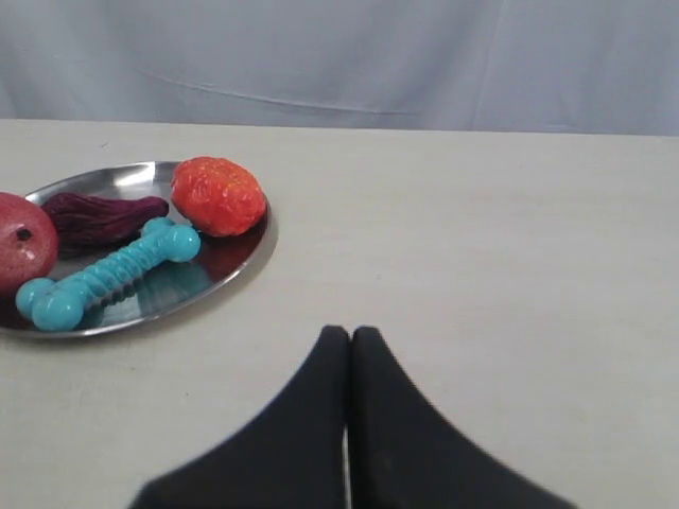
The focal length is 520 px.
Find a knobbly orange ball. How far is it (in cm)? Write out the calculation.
Location: (216, 195)
Endpoints: (184, 161), (250, 227)
Size in the image = √((250 - 184)² + (227 - 161)²) = 93 px
Physical size ≈ 8.4 cm
Distance = focal length × physical size / size in the image = 520 × 8.4 / 93 = 47.0 cm
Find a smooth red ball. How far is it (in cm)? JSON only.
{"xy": [22, 242], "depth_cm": 40.0}
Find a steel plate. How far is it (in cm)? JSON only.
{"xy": [228, 266], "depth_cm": 43.8}
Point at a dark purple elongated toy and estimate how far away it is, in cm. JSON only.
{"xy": [101, 212], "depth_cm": 46.1}
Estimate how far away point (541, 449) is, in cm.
30.3
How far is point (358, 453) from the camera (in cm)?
9.4
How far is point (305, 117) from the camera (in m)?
1.170
